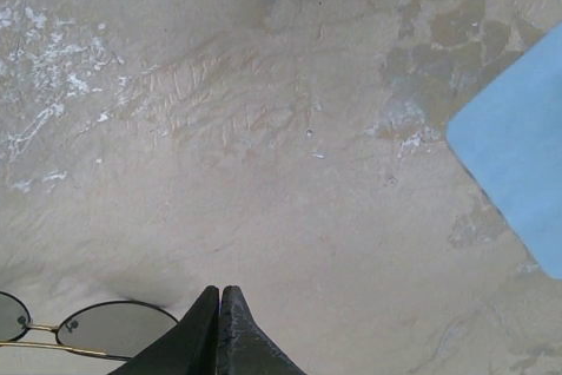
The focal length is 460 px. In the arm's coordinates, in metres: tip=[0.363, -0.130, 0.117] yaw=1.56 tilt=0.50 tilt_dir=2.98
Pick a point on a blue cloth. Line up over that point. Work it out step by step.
Blue cloth: pixel (536, 138)
Spot straight below the gripper: (214, 203)
Gap right in the image ≈ 0.177 m
Gap up in the image ≈ 0.033 m
Image right, in the arm's axes = (cos(yaw), sin(yaw)) = (cos(1.56), sin(1.56)) = (0.011, 1.000)
Image up, in the arm's axes = (-sin(yaw), cos(yaw)) = (-1.000, 0.011)
Move = gap right · image right + gap up · image up = 0.177 · (0.011, 1.000) + 0.033 · (-1.000, 0.011) = (-0.031, 0.177) m
Goal = tip + move = (0.363, -0.130) + (-0.031, 0.177) = (0.332, 0.047) m
Distance to move = √((-0.031)² + 0.177²) = 0.180 m
Lined up to begin with (within 0.02 m)? 0.180 ≥ 0.02, so no
